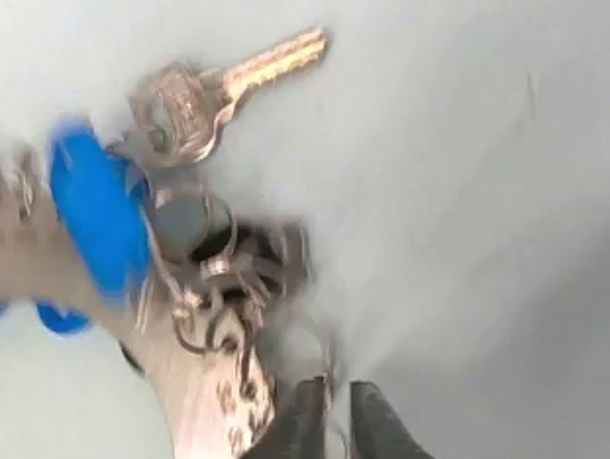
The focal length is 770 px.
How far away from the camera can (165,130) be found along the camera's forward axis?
0.691ft

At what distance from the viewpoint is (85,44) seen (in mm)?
224

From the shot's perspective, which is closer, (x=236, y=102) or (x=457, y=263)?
(x=457, y=263)

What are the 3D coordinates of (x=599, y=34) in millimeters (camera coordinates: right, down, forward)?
(68, -45, 178)

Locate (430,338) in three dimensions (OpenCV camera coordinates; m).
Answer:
(0.030, 0.026, 0.178)

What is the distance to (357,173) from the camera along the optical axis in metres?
0.19

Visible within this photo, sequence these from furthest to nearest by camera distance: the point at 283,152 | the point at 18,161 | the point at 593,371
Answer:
the point at 18,161 > the point at 283,152 > the point at 593,371

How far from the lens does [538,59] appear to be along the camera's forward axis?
7.16 inches

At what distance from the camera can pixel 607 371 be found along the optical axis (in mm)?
164

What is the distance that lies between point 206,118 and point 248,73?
0.02 m

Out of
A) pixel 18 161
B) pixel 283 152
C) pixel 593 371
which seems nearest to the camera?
pixel 593 371

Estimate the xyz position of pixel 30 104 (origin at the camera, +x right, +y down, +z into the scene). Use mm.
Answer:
(-78, -35, 227)

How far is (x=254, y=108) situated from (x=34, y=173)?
0.07 meters

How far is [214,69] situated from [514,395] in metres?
0.11

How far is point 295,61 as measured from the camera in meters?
0.20

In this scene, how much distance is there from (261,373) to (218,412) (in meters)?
0.01

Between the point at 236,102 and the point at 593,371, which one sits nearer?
the point at 593,371

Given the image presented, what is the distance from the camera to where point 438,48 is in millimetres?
190

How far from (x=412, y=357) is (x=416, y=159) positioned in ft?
0.16

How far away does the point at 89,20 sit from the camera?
0.739ft

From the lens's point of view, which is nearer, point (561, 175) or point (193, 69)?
point (561, 175)

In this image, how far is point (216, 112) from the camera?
0.678ft

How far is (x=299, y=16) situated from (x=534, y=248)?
0.279ft
